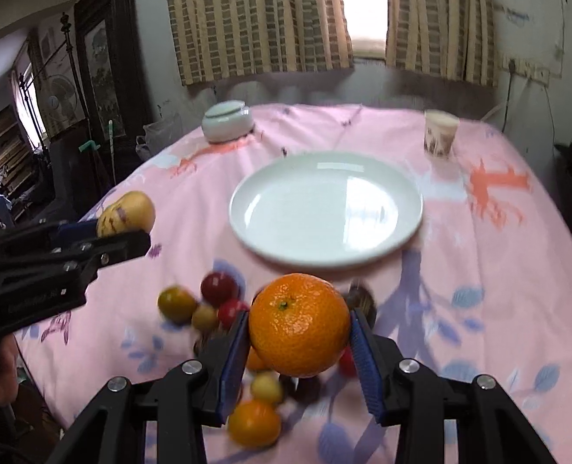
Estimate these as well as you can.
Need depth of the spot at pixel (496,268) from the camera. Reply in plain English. About 23.9 centimetres.
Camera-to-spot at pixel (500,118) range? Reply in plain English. Its depth is about 81.0 centimetres.
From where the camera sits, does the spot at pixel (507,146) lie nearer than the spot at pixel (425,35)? Yes
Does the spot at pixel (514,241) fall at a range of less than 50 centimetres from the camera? Yes
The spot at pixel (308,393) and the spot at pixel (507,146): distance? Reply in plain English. 67.6 centimetres or so.
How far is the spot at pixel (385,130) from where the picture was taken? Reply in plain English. 56.5 centimetres or so.
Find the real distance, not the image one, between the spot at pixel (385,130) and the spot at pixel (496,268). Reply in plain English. It's about 43.0 centimetres.
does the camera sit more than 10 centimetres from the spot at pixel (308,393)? Yes
